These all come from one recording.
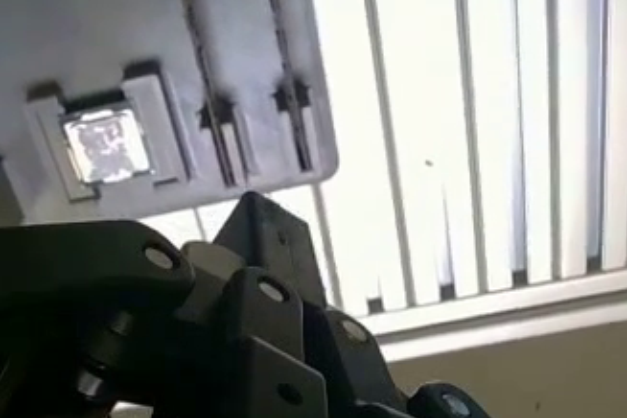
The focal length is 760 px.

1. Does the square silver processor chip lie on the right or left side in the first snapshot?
left
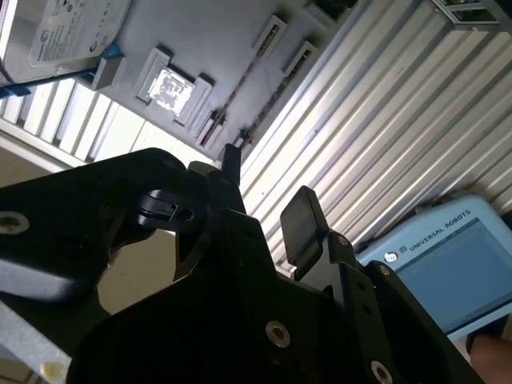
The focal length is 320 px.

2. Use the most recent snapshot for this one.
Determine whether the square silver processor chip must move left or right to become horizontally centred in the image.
right
